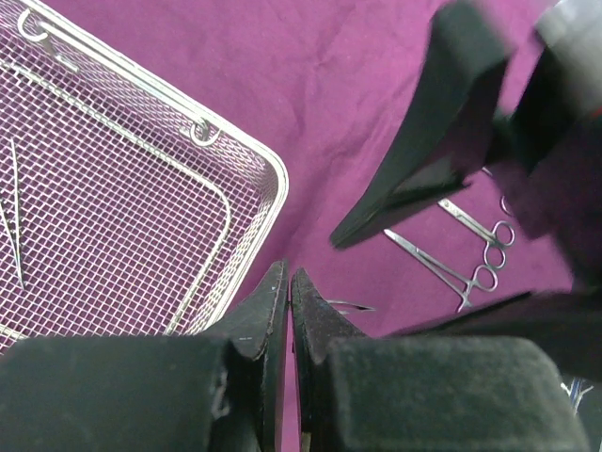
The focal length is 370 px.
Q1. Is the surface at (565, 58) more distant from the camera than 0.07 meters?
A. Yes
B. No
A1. A.

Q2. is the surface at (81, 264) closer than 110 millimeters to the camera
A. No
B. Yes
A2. A.

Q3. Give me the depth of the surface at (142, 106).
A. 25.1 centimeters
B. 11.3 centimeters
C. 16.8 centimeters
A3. A.

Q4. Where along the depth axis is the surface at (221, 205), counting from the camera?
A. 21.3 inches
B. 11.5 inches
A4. B.

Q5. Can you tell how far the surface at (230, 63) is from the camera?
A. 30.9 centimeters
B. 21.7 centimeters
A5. A.

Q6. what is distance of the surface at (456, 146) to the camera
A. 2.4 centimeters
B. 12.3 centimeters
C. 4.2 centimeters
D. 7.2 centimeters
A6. B.

